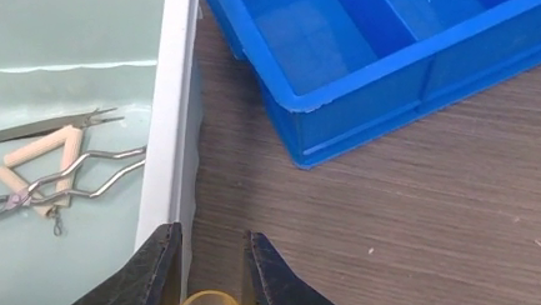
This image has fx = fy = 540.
depth reading for the tweezers @ (35, 129):
15.4 inches
the tweezers @ (35, 129) lateral side:
left
